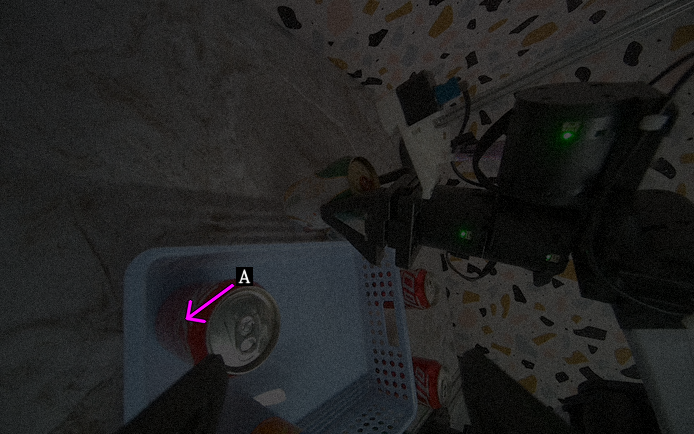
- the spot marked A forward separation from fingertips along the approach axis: 5.6 cm
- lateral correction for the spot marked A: left by 10.2 cm
